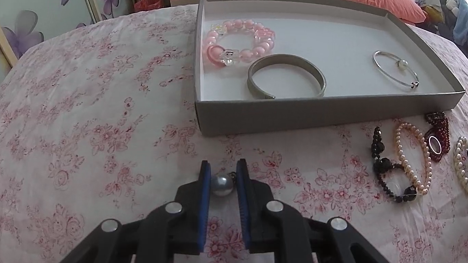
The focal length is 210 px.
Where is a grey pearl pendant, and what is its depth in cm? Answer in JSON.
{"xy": [221, 186], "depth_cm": 11.7}
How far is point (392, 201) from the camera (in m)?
0.104
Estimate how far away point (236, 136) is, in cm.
14.6
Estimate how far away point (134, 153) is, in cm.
13.9
